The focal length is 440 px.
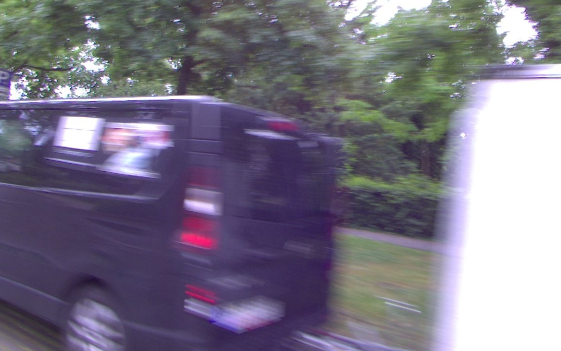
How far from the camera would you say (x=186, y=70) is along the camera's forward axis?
1065cm

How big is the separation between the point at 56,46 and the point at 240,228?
798 cm

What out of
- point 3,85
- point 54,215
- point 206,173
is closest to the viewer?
point 206,173

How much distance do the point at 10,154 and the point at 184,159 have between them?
2087mm

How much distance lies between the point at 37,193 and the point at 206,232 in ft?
5.46

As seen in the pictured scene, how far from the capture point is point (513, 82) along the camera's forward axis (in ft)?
5.83

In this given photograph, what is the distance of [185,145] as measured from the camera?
100 inches

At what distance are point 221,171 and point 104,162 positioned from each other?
0.89 meters

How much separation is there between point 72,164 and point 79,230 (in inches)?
18.7

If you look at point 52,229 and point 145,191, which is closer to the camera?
point 145,191

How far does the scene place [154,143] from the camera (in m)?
2.80

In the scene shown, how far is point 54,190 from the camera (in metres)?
3.32

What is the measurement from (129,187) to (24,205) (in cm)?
125

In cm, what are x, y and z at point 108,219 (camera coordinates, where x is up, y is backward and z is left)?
(-28, -291, 110)

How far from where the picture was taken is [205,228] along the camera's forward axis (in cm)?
261

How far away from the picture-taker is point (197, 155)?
101 inches

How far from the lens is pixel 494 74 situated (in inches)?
70.8

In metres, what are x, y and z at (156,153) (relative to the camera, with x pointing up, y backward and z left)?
(0.13, -2.75, 0.75)

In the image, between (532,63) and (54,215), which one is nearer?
(532,63)

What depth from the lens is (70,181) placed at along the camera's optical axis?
3.18m

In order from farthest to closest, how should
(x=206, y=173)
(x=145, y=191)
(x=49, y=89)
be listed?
1. (x=49, y=89)
2. (x=145, y=191)
3. (x=206, y=173)

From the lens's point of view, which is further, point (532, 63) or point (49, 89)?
point (49, 89)

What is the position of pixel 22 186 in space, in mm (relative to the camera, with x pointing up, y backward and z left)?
(-88, -3580, 1985)
